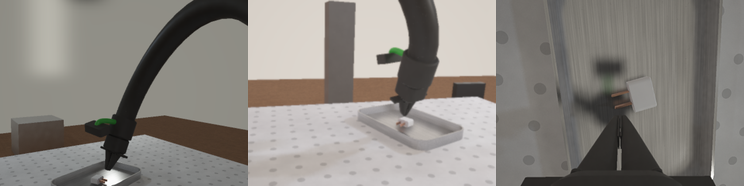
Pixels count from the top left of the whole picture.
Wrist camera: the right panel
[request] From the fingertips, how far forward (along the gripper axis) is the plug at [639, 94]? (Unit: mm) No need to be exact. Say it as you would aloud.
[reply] Twenty-seven millimetres
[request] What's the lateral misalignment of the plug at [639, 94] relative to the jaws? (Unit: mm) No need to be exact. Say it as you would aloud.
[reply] Right eighteen millimetres
